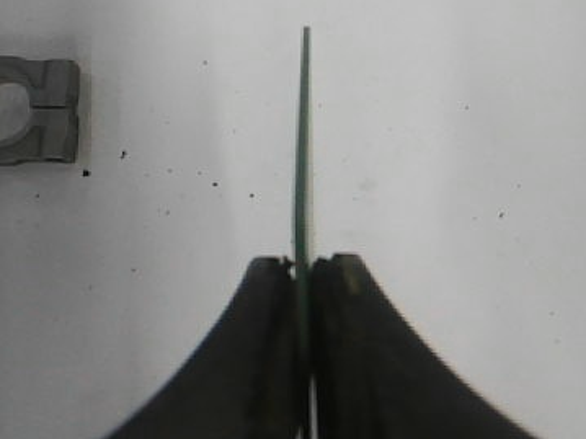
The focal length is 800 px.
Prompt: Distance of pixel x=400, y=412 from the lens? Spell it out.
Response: Eight centimetres.

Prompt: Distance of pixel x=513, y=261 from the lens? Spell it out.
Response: Twenty-nine centimetres.

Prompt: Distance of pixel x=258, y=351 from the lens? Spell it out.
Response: Nine centimetres.

